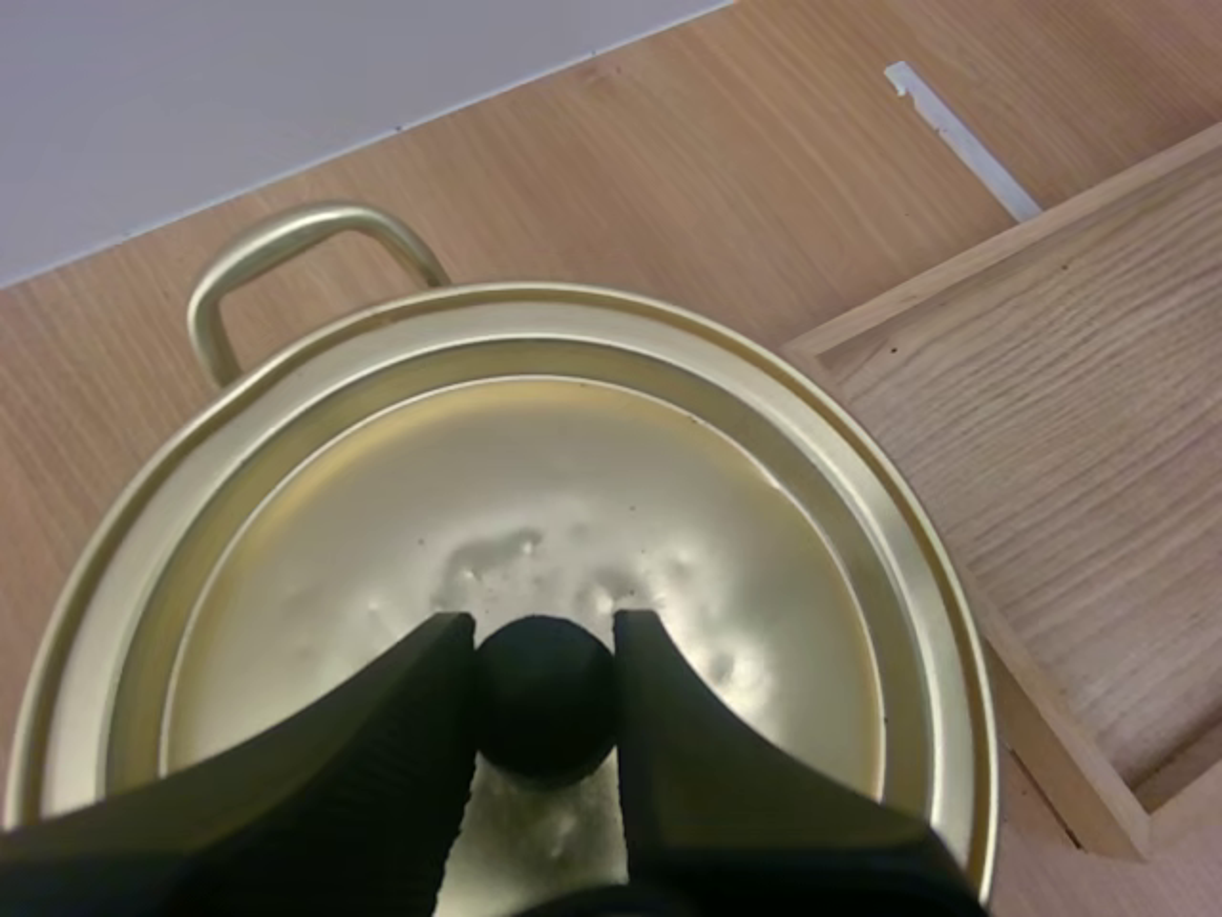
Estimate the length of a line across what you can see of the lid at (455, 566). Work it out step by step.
True span ≈ 16.8 cm
Edge pixels: (93, 539), (966, 604)
Span in the image = √((966 - 93)² + (604 - 539)²) = 875 px
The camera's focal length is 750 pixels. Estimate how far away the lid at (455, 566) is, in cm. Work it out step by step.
Depth = focal length · true span / span in the image = 750 · 16.8 / 875 = 14.4 cm
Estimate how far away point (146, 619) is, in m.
0.136
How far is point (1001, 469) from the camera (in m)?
0.229
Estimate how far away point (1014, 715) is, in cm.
20.0
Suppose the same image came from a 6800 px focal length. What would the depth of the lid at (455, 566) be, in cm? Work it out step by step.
Depth = focal length · true span / span in the image = 6800 · 16.8 / 875 = 130.6 cm
